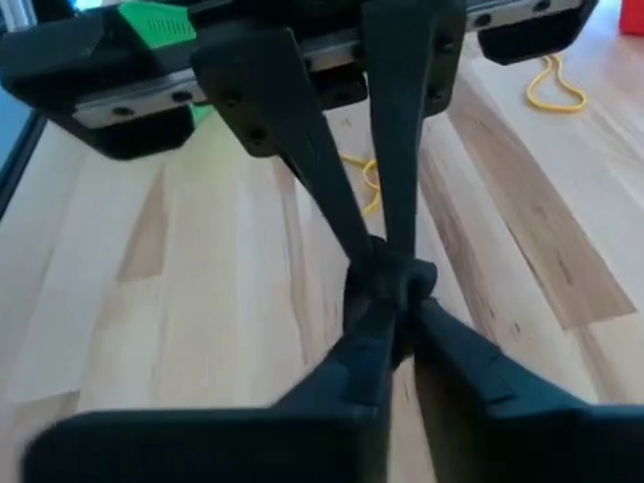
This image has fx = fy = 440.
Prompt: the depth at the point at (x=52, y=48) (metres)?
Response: 0.124 m.

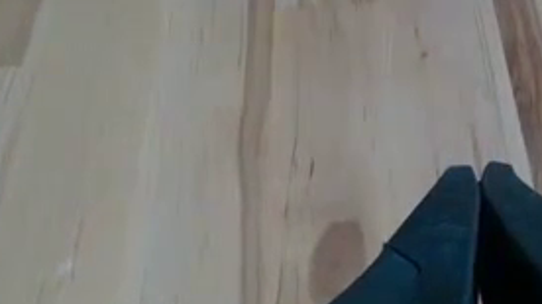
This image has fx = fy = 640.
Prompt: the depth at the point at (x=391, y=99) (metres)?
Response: 0.226 m.

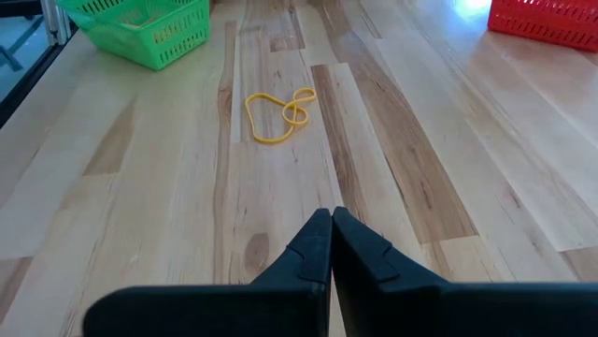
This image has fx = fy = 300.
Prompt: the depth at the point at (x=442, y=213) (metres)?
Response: 0.220 m.

